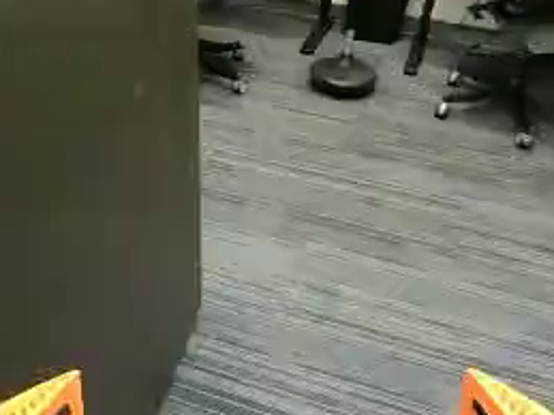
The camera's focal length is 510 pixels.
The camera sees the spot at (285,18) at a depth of 3.211 m.
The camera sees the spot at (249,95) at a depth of 2.373 m.
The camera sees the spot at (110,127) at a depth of 0.622 m.
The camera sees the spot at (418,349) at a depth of 1.297 m.
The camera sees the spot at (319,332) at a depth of 1.314 m.
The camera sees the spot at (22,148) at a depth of 0.453 m.
